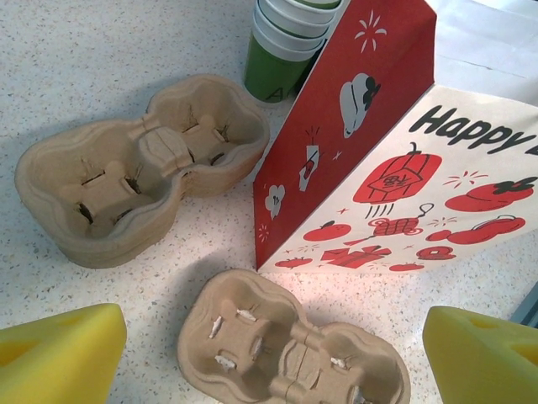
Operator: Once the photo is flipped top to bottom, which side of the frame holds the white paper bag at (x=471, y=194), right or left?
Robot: Right
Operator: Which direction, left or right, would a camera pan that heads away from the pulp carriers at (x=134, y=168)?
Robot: Right
